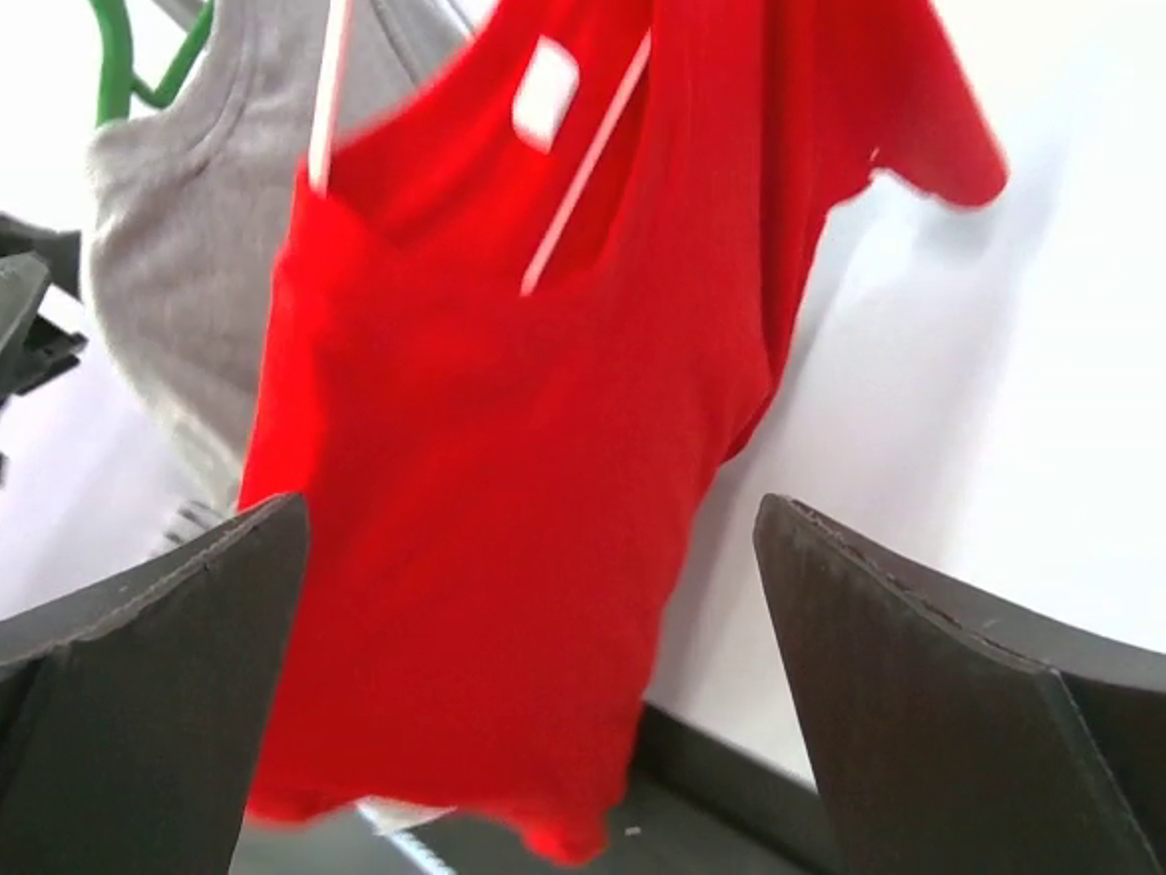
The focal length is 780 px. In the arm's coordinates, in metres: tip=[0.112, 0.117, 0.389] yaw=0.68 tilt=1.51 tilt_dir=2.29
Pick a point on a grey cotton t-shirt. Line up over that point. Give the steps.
Grey cotton t-shirt: at (192, 179)
Where the gripper would land: (904, 772)
Error right in the picture ≈ -0.152 m
Error up in the picture ≈ 0.177 m
Picture right, in the arm's axes = (cos(yaw), sin(yaw)) = (cos(0.68), sin(0.68)) = (0.778, 0.629)
Picture up, in the arm's axes = (-sin(yaw), cos(yaw)) = (-0.629, 0.778)
Move = error right · picture right + error up · picture up = -0.152 · (0.778, 0.629) + 0.177 · (-0.629, 0.778) = (-0.230, 0.042) m
Goal = tip + move = (0.112, 0.117) + (-0.230, 0.042) = (-0.118, 0.159) m
Distance to move = √((-0.230)² + 0.042²) = 0.234 m
Lined up before moving (within 0.02 m)? 0.234 ≥ 0.02, so no
